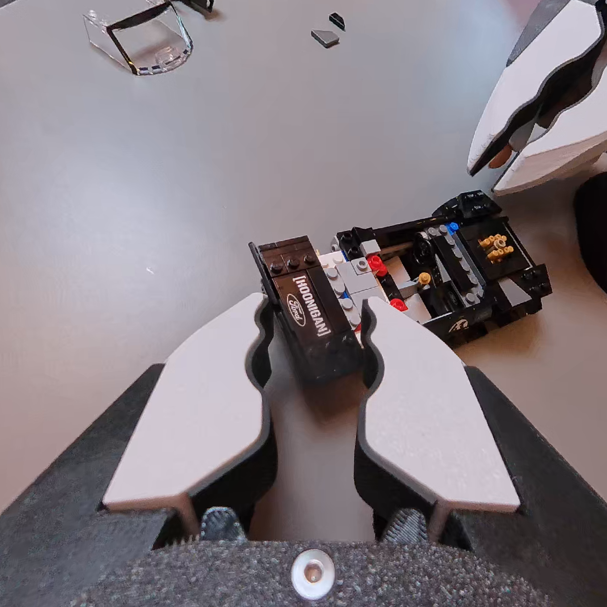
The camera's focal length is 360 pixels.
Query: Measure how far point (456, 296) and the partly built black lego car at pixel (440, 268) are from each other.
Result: Just about 17mm.
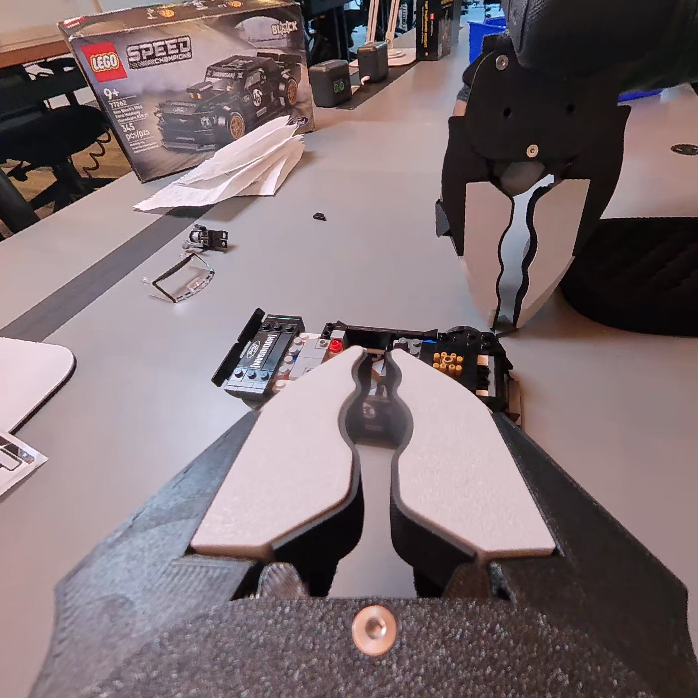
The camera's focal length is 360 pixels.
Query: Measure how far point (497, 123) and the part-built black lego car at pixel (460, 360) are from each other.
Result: Just about 123mm.
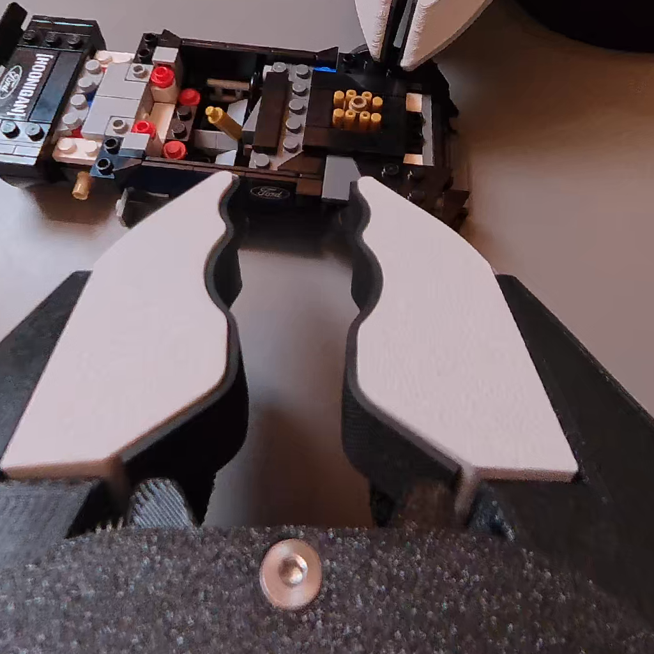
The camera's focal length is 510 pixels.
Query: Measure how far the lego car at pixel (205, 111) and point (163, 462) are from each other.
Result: Just about 127mm.
